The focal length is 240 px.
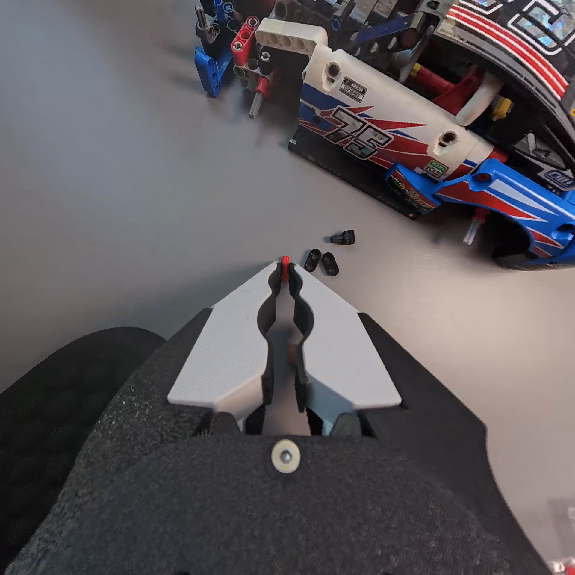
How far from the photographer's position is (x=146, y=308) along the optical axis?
0.150m

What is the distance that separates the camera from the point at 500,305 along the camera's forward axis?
16.0cm

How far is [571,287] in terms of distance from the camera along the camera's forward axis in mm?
162

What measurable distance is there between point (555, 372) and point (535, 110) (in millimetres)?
160

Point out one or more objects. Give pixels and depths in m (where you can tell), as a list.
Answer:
- grey table (124, 186): 0.153 m
- part-built race car (420, 124): 0.116 m
- small red pin (285, 269)

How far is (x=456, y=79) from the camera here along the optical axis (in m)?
0.127

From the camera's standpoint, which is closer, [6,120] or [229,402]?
[229,402]

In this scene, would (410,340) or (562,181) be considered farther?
(410,340)

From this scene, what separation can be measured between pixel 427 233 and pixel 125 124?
20.8 cm

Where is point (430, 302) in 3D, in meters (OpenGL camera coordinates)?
(0.094, -0.010, -0.158)

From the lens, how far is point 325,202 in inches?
6.22

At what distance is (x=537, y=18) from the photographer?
92mm

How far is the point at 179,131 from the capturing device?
0.511 feet

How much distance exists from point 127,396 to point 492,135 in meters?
0.173

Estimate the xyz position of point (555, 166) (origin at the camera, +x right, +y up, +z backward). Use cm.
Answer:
(11.7, 5.3, -10.6)

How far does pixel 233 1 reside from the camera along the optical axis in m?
0.136

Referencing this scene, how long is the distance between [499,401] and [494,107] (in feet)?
0.550

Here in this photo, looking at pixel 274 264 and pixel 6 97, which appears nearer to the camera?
pixel 274 264
